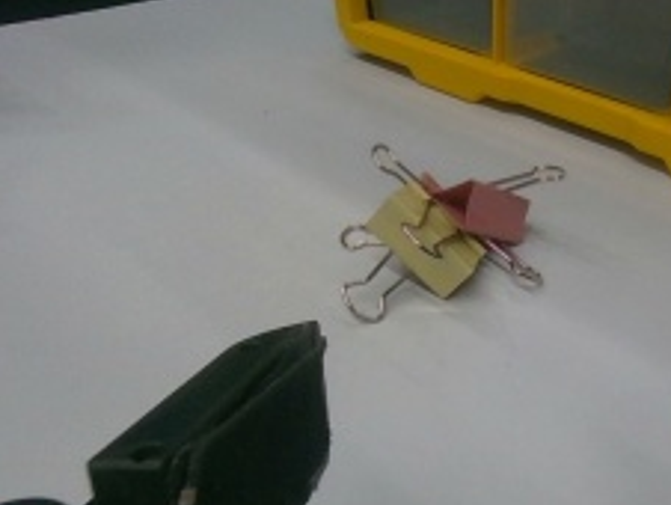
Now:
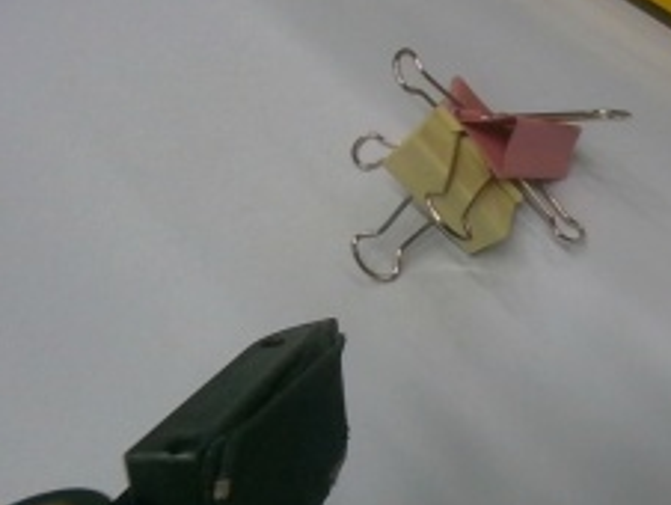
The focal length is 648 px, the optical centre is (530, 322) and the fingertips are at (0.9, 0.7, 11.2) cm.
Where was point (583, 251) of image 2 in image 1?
[543, 292]
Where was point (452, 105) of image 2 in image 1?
[421, 184]
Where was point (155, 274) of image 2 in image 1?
[167, 331]
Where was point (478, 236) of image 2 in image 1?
[450, 277]
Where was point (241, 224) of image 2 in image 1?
[246, 292]
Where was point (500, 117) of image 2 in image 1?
[460, 184]
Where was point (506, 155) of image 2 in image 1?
[467, 213]
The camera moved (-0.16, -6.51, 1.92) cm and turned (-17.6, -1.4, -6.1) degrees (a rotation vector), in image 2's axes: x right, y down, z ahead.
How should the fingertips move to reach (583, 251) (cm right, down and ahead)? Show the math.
Match in image 1: (543, 292)
Lens distortion: small
Without the rotation = (543, 292) rotated by (17.6, 1.4, 6.1) degrees = (575, 86)
Shift in y = 86 − 251 = -165 px
Pixels from centre = 86 − 322 = -236 px
Depth = (focal length × move down − pixels from centre × move ahead) / shift = (648 × (-6.51) − (-236) × 1.92) / (-165) = (-4218.48 − (-453.12)) / (-165) = -3765.36 / (-165) = 22.8 cm
Right of the camera = (x − centre x) × depth / focal length = (583 − 530) × 22.8 / 648 = 1.9 cm
Down from the camera = (y − centre y) × depth / focal length = (251 − 322) × 22.8 / 648 = -2.5 cm
From the fingertips = (right, down, depth) − fingertips = (1.9, -2.5, 22.8) − (0.9, 0.7, 11.2) = (1.0, -3.2, 11.6) cm
Between the fingers? no
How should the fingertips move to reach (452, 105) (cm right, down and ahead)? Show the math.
Match in image 1: (421, 184)
Lens distortion: small
Without the rotation = (421, 184) rotated by (17.6, 1.4, 6.1) degrees = (453, -57)
Shift in y = -57 − 105 = -162 px
Pixels from centre = -57 − 322 = -379 px
Depth = (focal length × move down − pixels from centre × move ahead) / shift = (648 × (-6.51) − (-379) × 1.92) / (-162) = (-4218.48 − (-727.68)) / (-162) = -3490.8 / (-162) = 21.5 cm
Right of the camera = (x − centre x) × depth / focal length = (452 − 530) × 21.5 / 648 = -2.6 cm
Down from the camera = (y − centre y) × depth / focal length = (105 − 322) × 21.5 / 648 = -7.2 cm
From the fingertips = (right, down, depth) − fingertips = (-2.6, -7.2, 21.5) − (0.9, 0.7, 11.2) = (-3.5, -7.9, 10.3) cm
Between the fingers? no
